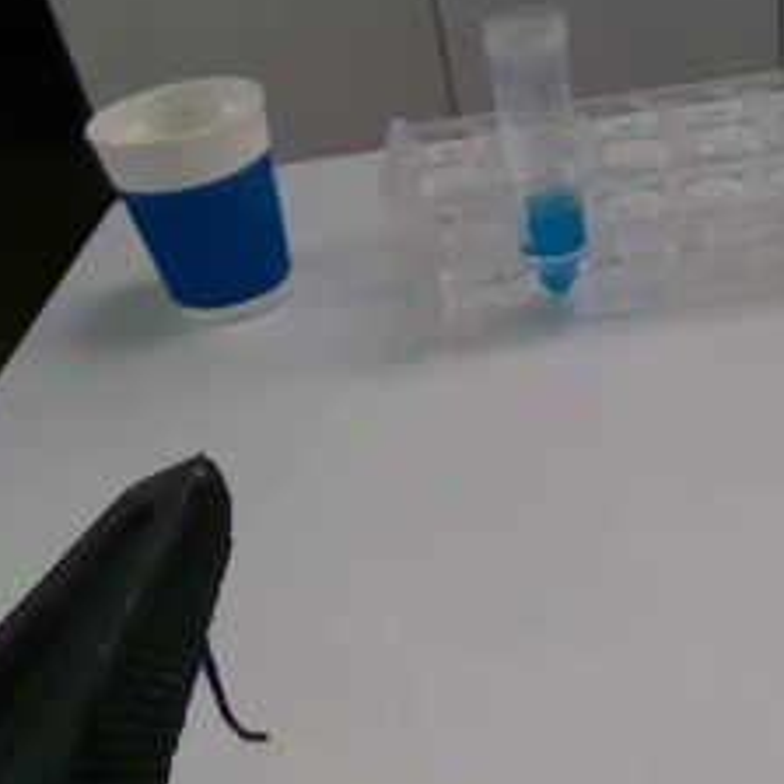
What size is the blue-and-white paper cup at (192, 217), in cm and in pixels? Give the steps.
Actual size ≈ 10.6 cm
Edge pixels: (169, 84), (210, 319)
Apparent size = √((210 − 169)² + (319 − 84)²) = 239 px
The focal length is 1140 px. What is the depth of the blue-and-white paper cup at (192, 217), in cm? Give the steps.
Distance = focal length × actual size / apparent size = 1140 × 10.6 / 239 = 50.6 cm
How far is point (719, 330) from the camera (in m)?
0.464
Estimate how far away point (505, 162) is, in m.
0.471
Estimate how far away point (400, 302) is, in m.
0.522
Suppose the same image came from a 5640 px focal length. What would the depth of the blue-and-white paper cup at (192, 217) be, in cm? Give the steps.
Distance = focal length × actual size / apparent size = 5640 × 10.6 / 239 = 250.1 cm
